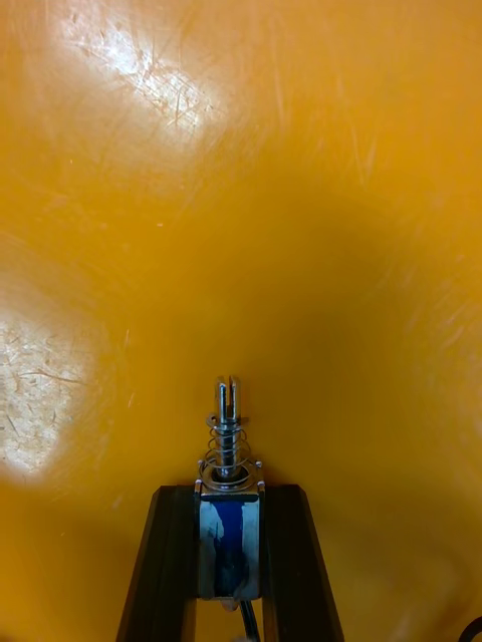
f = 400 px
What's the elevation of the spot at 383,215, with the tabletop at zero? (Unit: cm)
0.0 cm

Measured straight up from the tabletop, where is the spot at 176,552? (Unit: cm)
2.2 cm

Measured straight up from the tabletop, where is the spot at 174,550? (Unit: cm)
2.2 cm

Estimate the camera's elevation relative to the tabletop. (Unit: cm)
8.4 cm

